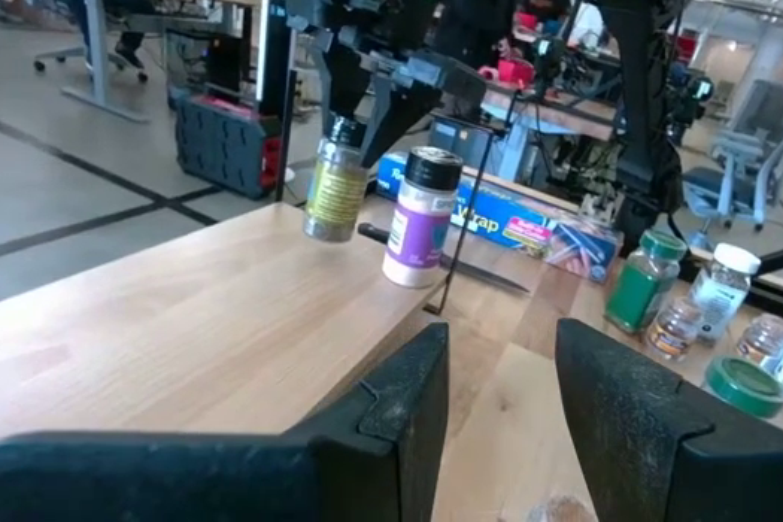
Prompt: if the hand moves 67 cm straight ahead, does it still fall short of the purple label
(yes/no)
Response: No

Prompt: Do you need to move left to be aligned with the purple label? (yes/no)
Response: Yes

